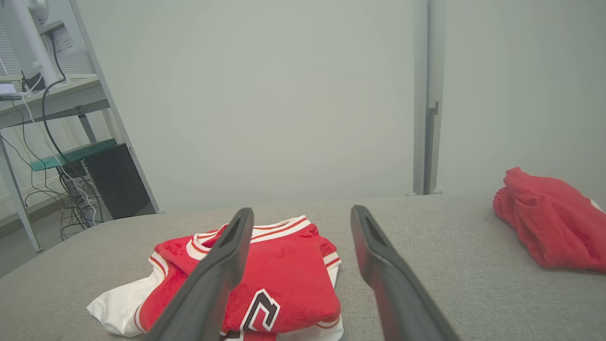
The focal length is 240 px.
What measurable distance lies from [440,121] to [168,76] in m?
0.82

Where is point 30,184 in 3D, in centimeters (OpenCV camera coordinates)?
(-205.7, 9.9, 169.5)

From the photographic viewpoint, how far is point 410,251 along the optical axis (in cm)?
30.8

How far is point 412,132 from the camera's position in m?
0.71

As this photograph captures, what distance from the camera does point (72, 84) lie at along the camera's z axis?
84.5cm

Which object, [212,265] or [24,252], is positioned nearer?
[212,265]

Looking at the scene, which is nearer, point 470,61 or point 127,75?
point 470,61

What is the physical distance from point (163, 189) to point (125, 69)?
42.3cm

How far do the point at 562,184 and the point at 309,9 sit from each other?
63.3cm

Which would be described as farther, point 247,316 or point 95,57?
point 95,57

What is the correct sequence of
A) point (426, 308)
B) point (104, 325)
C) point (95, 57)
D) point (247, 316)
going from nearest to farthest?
point (426, 308) → point (247, 316) → point (104, 325) → point (95, 57)

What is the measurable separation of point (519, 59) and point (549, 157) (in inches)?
11.24

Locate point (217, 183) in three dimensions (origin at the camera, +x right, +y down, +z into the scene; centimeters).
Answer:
(-31.0, 4.6, 86.9)

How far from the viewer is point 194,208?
927 millimetres

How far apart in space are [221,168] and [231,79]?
29.0 centimetres

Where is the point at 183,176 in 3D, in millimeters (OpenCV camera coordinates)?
(-443, 24, 886)

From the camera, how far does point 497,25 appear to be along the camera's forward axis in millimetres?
591

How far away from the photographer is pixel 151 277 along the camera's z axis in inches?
12.55

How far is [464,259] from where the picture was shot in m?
0.28

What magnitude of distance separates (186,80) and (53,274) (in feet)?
1.96

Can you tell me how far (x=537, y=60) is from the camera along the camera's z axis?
1.959 ft

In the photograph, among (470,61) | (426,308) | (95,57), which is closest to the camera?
(426,308)

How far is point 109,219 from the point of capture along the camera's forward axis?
1422mm
